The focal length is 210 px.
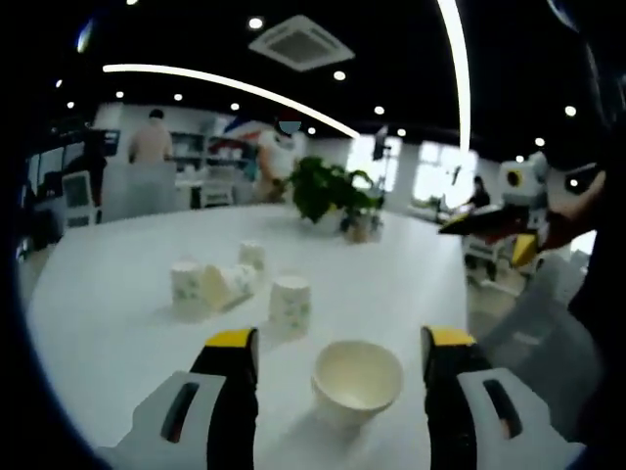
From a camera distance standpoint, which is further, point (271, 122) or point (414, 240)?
point (271, 122)

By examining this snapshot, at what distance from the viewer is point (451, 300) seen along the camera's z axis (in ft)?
1.465

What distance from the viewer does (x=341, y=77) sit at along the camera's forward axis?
2387 mm

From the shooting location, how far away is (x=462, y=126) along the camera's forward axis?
2.951 metres

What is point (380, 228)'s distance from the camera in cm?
85.6

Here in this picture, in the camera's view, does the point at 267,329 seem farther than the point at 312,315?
No

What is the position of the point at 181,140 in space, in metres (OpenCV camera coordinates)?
(-3.517, -2.295, 3.380)

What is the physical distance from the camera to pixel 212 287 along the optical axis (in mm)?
276

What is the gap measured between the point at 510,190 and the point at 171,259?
0.699 meters

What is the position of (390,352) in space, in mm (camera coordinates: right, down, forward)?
(46, 92, 151)

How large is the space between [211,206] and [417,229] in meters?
2.541

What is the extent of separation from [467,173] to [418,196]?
1.417 metres

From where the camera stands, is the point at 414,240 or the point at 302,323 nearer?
the point at 302,323

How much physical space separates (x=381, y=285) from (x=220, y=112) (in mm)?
5696

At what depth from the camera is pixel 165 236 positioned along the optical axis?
52.0 centimetres

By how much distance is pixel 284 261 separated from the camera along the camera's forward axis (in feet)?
1.728

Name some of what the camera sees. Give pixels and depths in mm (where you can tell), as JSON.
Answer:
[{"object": "upright paper cup", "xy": [357, 380], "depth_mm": 133}, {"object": "tabletop", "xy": [117, 333]}]

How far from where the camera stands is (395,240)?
0.943 m
